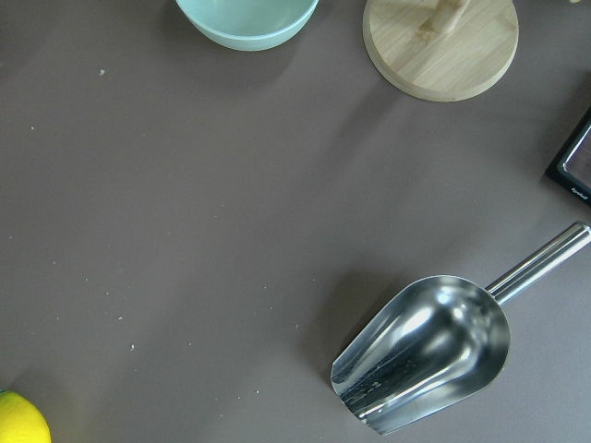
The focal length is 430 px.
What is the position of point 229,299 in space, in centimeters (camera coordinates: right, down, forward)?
(-5.9, 6.9, 37.3)

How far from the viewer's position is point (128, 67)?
40.5 cm

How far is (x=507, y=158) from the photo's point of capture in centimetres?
39.8

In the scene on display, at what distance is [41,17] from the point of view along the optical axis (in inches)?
16.17

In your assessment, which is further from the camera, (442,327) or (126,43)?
(126,43)

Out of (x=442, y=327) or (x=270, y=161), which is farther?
(x=270, y=161)

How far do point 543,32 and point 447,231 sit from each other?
22.6cm

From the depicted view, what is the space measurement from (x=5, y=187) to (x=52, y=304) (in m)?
0.12

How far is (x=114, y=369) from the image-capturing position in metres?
0.36

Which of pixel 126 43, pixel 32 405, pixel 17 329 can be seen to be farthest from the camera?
pixel 126 43

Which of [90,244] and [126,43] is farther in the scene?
[126,43]

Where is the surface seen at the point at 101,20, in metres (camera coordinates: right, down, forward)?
(-0.189, -0.193, 0.412)

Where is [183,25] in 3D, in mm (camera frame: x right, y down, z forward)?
(-110, -189, 413)

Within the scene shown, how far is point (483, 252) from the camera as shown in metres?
0.38

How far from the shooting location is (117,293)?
37.1 cm

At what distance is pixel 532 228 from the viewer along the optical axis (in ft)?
1.27

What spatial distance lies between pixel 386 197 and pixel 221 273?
6.44 inches

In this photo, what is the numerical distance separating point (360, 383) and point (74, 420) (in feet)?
0.79

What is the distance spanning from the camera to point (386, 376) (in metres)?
0.35

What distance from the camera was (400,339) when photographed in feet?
1.16

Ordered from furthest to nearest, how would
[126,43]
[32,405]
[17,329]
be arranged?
[126,43] > [17,329] > [32,405]

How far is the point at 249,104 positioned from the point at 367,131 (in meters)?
0.11

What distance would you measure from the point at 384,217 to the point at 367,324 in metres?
0.10
